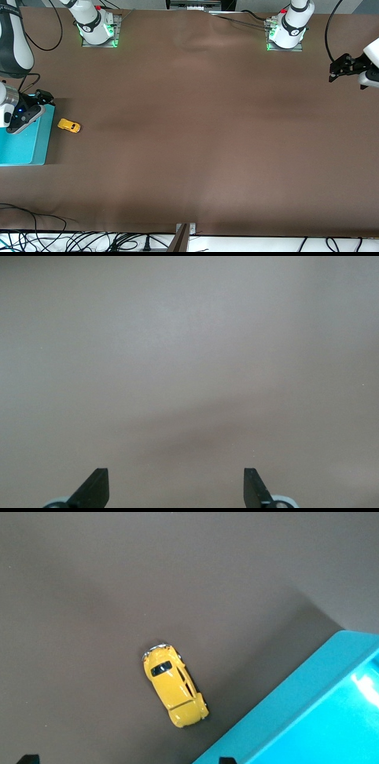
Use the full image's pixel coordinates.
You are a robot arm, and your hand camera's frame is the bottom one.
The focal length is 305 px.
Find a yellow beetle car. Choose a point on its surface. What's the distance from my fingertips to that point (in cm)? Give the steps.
Where the fingertips would meet: pixel (132, 763), depth ≈ 16.4 cm
Yellow beetle car: pixel (174, 687), depth ≈ 35.6 cm
Forward = object depth − fingertip depth = 35.6 − 16.4 = 19.2 cm
Right of the fingertips ≈ 3.6 cm
Down from the fingertips ≈ -1.9 cm
Distance = √(forward² + right² + down²) = √(19.2² + 3.6² + (-1.9)²) = 19.6 cm
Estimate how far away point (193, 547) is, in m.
0.346
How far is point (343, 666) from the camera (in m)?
0.277
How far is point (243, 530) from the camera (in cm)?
33.5
